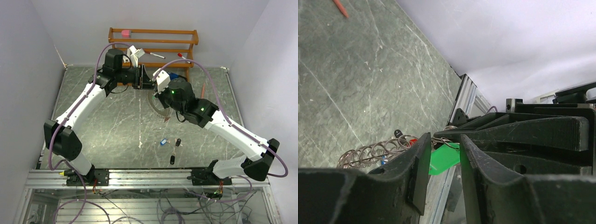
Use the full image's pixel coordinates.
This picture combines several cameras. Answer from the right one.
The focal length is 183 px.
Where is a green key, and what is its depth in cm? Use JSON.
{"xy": [443, 159], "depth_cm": 16.6}
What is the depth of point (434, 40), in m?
0.722
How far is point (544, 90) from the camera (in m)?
0.786
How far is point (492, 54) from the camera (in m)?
0.719
